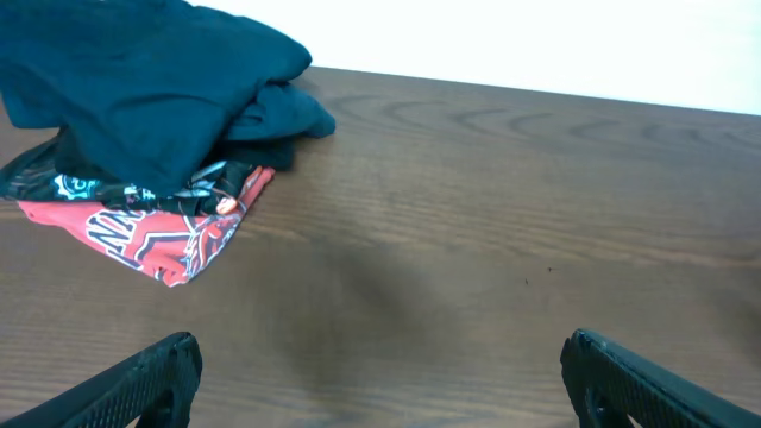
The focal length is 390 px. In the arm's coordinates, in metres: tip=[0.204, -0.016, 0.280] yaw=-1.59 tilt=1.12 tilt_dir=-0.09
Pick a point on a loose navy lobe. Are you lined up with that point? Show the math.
Loose navy lobe: at (291, 119)
Where the gripper would land if lowered straight down: below the image
Offset right in the image ≈ -0.075 m
Offset up in the image ≈ 0.301 m
Image right, in the arm's axes = (cos(yaw), sin(yaw)) = (cos(-1.59), sin(-1.59)) = (-0.019, -1.000)
Image up, in the arm's axes = (-sin(yaw), cos(yaw)) = (1.000, -0.019)
Move = offset right × image right + offset up × image up = -0.075 × (-0.019, -1.000) + 0.301 × (1.000, -0.019) = (0.302, 0.069) m
New position = tip + move = (0.204, -0.016) + (0.302, 0.069) = (0.506, 0.053) m
Distance to move = √(0.302² + 0.069²) = 0.310 m
Lined up (within 0.02 m)? 0.310 ≥ 0.02, so no
